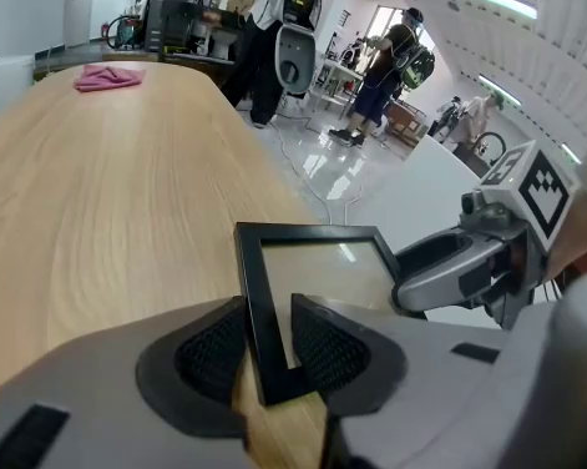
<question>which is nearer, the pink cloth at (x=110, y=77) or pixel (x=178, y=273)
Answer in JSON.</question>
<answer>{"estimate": "pixel (x=178, y=273)"}</answer>
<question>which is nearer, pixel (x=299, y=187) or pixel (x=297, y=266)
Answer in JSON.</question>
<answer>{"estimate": "pixel (x=297, y=266)"}</answer>
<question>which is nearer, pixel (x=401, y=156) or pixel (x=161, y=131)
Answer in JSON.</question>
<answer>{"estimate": "pixel (x=161, y=131)"}</answer>
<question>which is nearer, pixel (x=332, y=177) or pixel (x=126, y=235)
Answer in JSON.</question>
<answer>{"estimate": "pixel (x=126, y=235)"}</answer>
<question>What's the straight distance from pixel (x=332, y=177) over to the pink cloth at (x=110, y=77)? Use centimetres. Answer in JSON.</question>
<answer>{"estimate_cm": 125.0}</answer>
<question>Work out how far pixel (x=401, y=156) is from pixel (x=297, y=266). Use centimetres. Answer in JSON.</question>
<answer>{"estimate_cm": 360.3}</answer>
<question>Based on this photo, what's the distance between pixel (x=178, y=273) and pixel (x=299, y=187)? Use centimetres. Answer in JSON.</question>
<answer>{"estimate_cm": 97.2}</answer>
